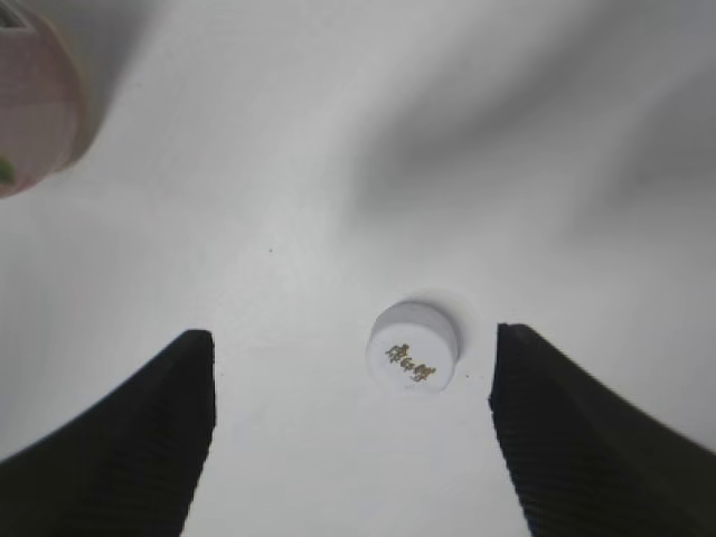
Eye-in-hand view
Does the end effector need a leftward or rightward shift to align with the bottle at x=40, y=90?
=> Left.
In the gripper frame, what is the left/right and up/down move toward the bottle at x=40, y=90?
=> Left: 8.7 cm and up: 5.0 cm.
